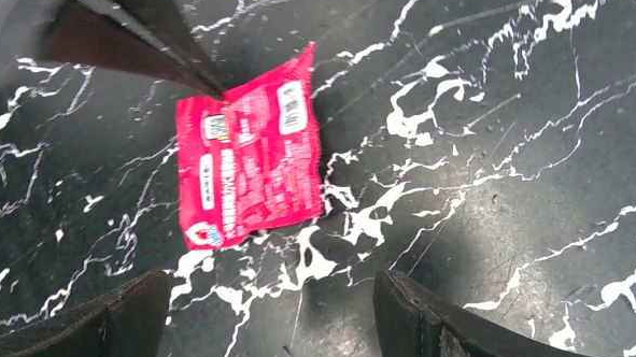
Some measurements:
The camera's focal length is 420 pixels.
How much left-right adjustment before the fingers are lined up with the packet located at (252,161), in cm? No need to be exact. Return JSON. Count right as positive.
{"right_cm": -1}
